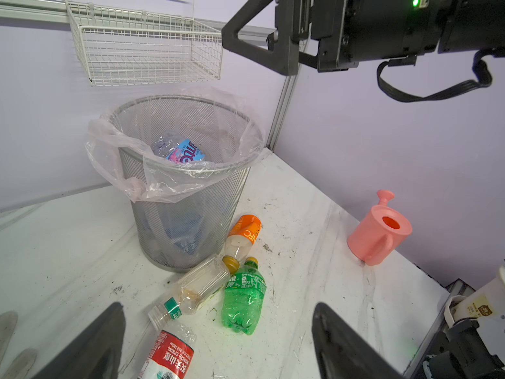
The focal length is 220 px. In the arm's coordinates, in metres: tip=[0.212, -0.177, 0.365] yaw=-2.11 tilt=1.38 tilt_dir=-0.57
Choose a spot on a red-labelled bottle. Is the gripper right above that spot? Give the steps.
Red-labelled bottle: at (169, 359)
Spot straight below the gripper: below the picture
Offset right in the picture ≈ -0.029 m
Offset up in the picture ≈ 0.071 m
Picture right, in the arm's axes = (cos(yaw), sin(yaw)) = (cos(-2.11), sin(-2.11)) = (-0.513, -0.858)
Picture up, in the arm's axes = (-sin(yaw), cos(yaw)) = (0.858, -0.513)
Move = offset right · picture right + offset up · picture up = -0.029 · (-0.513, -0.858) + 0.071 · (0.858, -0.513) = (0.076, -0.012) m
New position = tip + move = (0.212, -0.177) + (0.076, -0.012) = (0.288, -0.189) m
Distance to move = √(0.076² + (-0.012)²) = 0.077 m
Lined up (within 0.02 m)? 0.077 ≥ 0.02, so no
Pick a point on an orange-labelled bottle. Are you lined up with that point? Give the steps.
Orange-labelled bottle: at (245, 232)
Spot straight below the gripper: below the picture
Offset right in the picture ≈ 0.109 m
Offset up in the picture ≈ 0.313 m
Picture right, in the arm's axes = (cos(yaw), sin(yaw)) = (cos(-2.11), sin(-2.11)) = (-0.513, -0.858)
Picture up, in the arm's axes = (-sin(yaw), cos(yaw)) = (0.858, -0.513)
Move = offset right · picture right + offset up · picture up = 0.109 · (-0.513, -0.858) + 0.313 · (0.858, -0.513) = (0.213, -0.254) m
New position = tip + move = (0.212, -0.177) + (0.213, -0.254) = (0.425, -0.431) m
Distance to move = √(0.213² + (-0.254)²) = 0.331 m
Lined up (within 0.02 m)? 0.331 ≥ 0.02, so no
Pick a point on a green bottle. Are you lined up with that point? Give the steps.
Green bottle: at (243, 299)
Spot straight below the gripper: below the picture
Offset right in the picture ≈ 0.094 m
Offset up in the picture ≈ 0.167 m
Picture right, in the arm's axes = (cos(yaw), sin(yaw)) = (cos(-2.11), sin(-2.11)) = (-0.513, -0.858)
Picture up, in the arm's axes = (-sin(yaw), cos(yaw)) = (0.858, -0.513)
Move = offset right · picture right + offset up · picture up = 0.094 · (-0.513, -0.858) + 0.167 · (0.858, -0.513) = (0.095, -0.166) m
New position = tip + move = (0.212, -0.177) + (0.095, -0.166) = (0.307, -0.343) m
Distance to move = √(0.095² + (-0.166)²) = 0.191 m
Lined up (within 0.02 m)? 0.191 ≥ 0.02, so no
